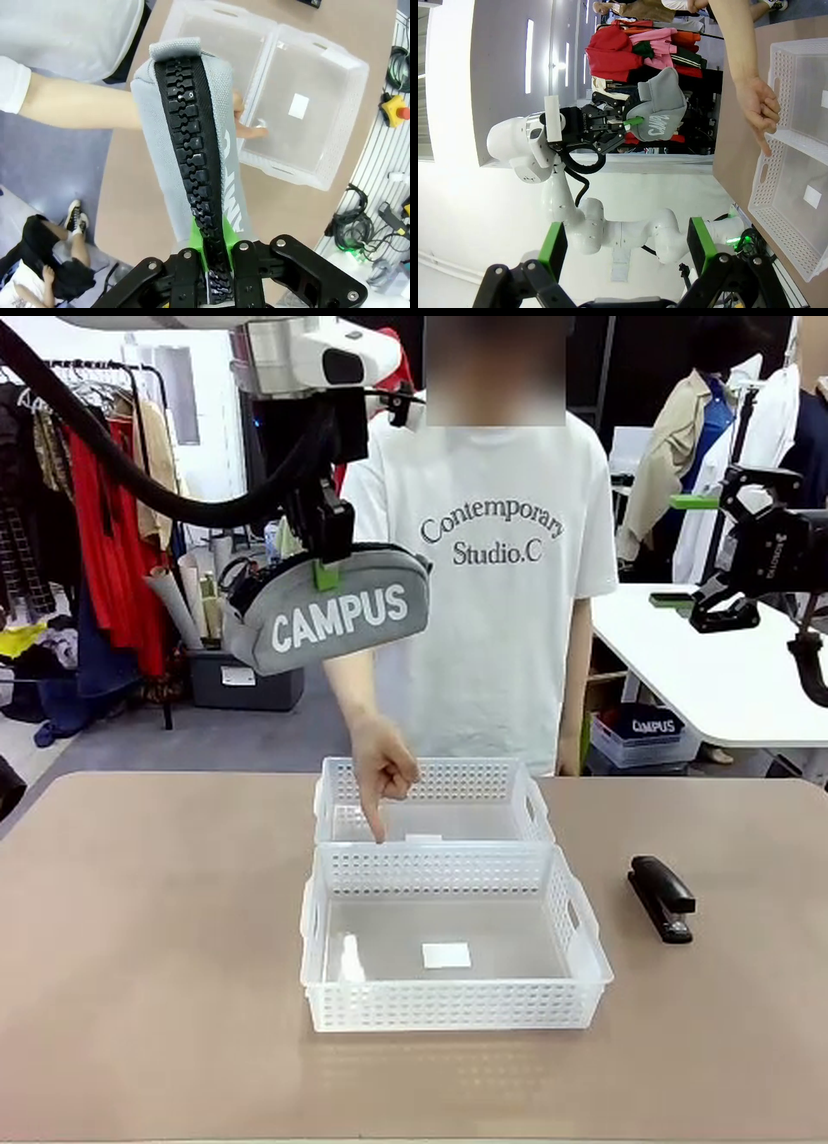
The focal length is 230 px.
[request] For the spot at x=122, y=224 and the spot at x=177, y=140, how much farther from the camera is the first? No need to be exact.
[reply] Estimated 488 mm.
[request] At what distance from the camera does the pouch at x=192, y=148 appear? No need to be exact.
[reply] The camera is 110 mm from the pouch at x=192, y=148.
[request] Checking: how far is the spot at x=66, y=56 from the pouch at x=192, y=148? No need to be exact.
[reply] Approximately 480 mm.
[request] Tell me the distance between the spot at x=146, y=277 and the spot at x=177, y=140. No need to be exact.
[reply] Estimated: 67 mm.
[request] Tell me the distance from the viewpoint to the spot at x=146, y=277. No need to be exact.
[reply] Maybe 96 mm.
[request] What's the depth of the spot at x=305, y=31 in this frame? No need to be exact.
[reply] It's 443 mm away.
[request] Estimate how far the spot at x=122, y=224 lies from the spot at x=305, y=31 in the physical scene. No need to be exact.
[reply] 677 mm
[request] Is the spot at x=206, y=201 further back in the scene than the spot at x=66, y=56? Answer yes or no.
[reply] No.
